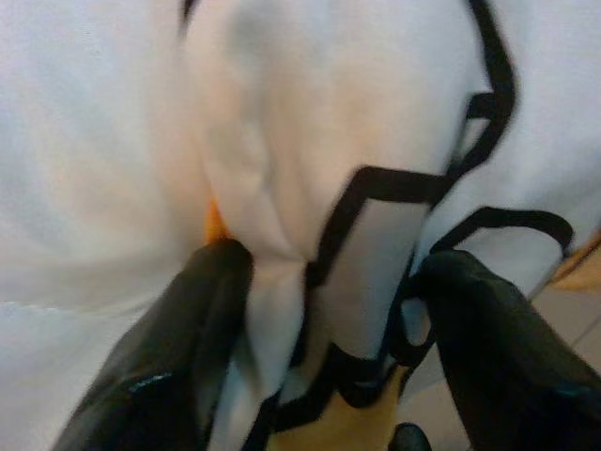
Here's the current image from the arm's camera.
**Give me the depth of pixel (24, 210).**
3.3 inches.

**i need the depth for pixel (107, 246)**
3.5 inches.

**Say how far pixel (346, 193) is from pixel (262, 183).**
0.7 inches.

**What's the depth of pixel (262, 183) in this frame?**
3.0 inches.

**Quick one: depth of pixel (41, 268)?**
3.5 inches.

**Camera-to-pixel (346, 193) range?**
2.7 inches.

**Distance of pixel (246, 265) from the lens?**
3.4 inches.

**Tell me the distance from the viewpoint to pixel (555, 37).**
3.4 inches.

